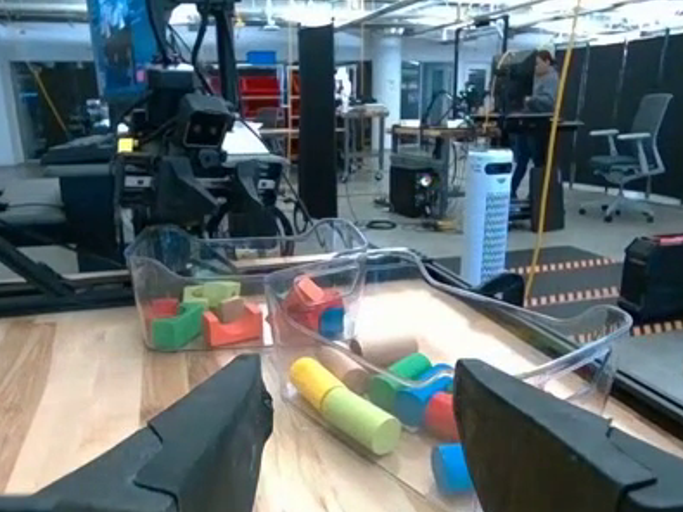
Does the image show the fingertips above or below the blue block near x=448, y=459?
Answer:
above
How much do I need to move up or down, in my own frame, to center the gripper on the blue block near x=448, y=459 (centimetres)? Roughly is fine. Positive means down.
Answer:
18
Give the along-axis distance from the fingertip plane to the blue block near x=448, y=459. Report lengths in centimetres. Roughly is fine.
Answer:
21
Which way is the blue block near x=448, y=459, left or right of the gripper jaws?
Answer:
right
